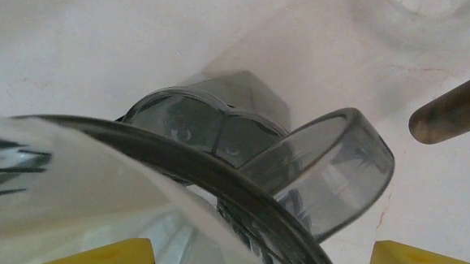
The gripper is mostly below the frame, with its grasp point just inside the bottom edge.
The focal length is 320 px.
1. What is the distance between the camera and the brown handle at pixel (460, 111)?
Approximately 14.2 centimetres.
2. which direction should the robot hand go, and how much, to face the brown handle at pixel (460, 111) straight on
8.9 centimetres to the right and 2.0 centimetres up to line up with the brown handle at pixel (460, 111).
